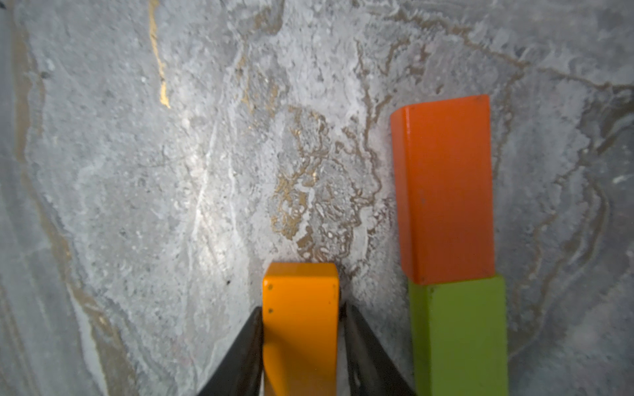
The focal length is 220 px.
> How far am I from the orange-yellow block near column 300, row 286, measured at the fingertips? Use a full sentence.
The orange-yellow block near column 300, row 286 sits 2.5 centimetres from the gripper's fingertips.
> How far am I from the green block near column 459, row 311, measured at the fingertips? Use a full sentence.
The green block near column 459, row 311 sits 5.8 centimetres from the gripper's fingertips.
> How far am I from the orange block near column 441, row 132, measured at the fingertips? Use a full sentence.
The orange block near column 441, row 132 sits 8.5 centimetres from the gripper's fingertips.
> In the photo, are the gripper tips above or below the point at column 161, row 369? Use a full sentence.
In the photo, the gripper tips are above the point at column 161, row 369.
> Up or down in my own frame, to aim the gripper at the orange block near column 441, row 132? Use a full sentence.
To aim directly at the orange block near column 441, row 132, the end effector must shift, in its own frame, up.
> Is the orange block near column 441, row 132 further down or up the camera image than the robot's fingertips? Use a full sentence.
In the camera image, the orange block near column 441, row 132 appears further up.
